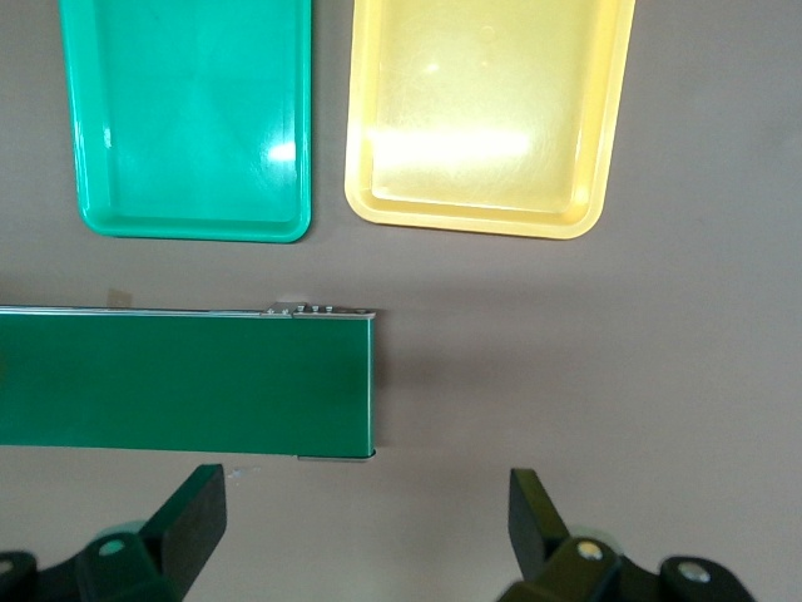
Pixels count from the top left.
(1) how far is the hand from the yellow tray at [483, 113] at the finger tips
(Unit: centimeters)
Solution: 43.6
